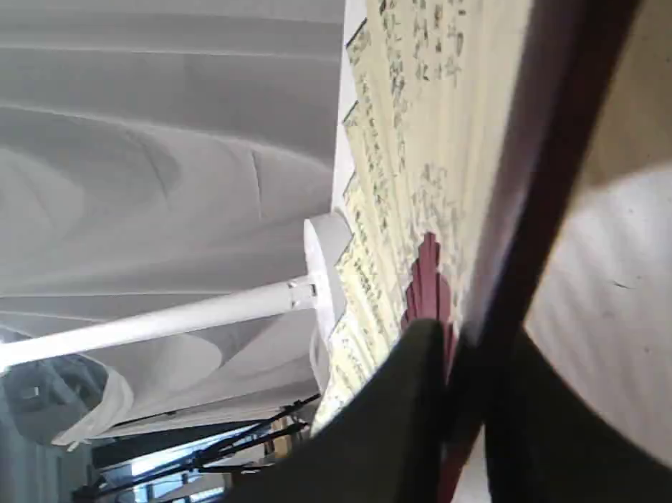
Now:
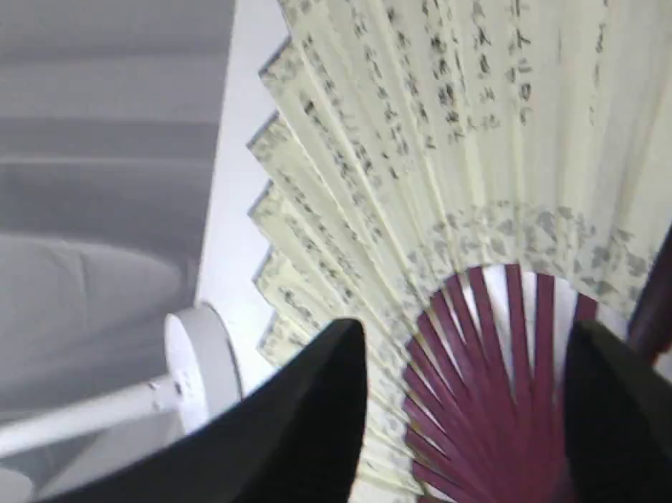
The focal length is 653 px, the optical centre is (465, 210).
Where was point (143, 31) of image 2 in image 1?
out of view
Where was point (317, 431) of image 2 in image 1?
on the gripper
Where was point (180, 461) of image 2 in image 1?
on the gripper
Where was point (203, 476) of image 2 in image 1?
on the gripper
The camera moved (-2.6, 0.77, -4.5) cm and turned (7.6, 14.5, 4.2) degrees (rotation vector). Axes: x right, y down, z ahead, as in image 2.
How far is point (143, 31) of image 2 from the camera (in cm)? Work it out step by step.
In image 1: out of view, so can't triangulate
Depth by eye ≈ 91.8 cm
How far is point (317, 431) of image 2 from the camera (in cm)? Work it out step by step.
In image 1: it moves with the camera, so can't triangulate
Depth by eye ≈ 8.6 cm
